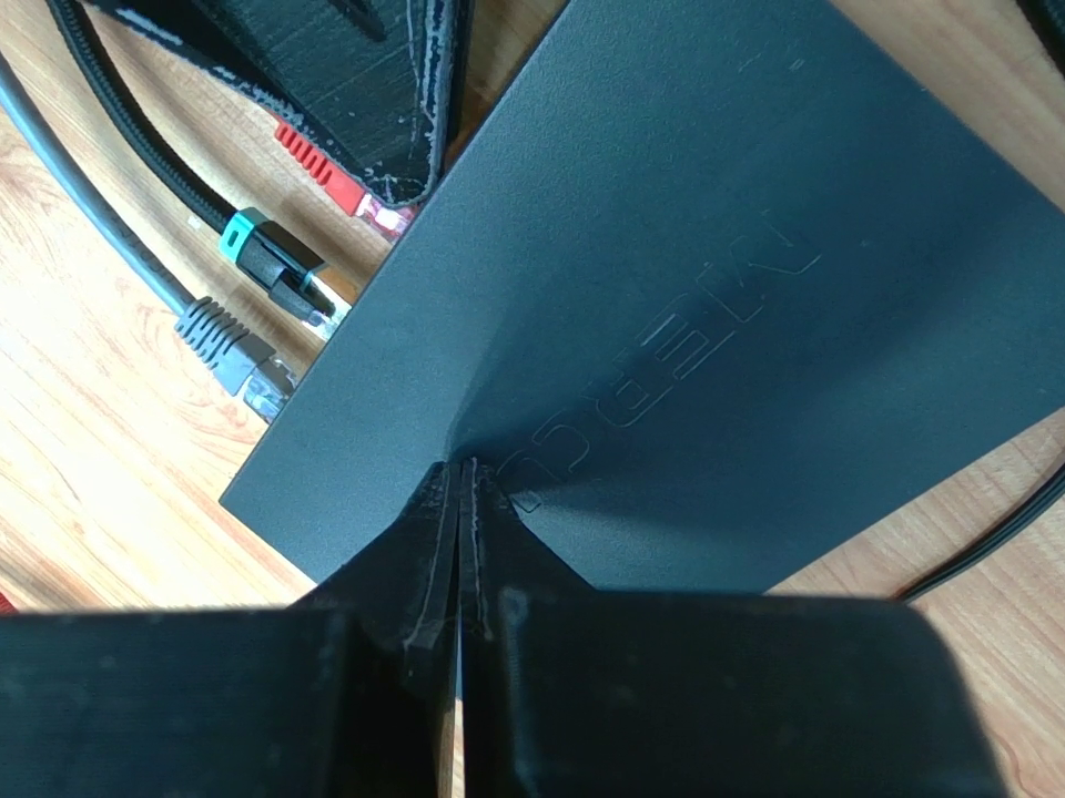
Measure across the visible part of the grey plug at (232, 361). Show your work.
True span ~ 1.5 cm
Endpoints: (217, 379), (255, 334)
Span in pixels = sqrt((255 - 217)**2 + (379 - 334)**2) = 59 px
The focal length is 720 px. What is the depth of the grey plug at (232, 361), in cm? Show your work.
Depth = focal length * true span / span in pixels = 720 * 1.5 / 59 = 18.3 cm
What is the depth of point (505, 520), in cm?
10.9
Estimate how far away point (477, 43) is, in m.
0.137
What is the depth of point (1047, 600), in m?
0.149
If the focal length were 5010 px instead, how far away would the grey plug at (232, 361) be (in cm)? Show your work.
Depth = focal length * true span / span in pixels = 5010 * 1.5 / 59 = 127.4 cm
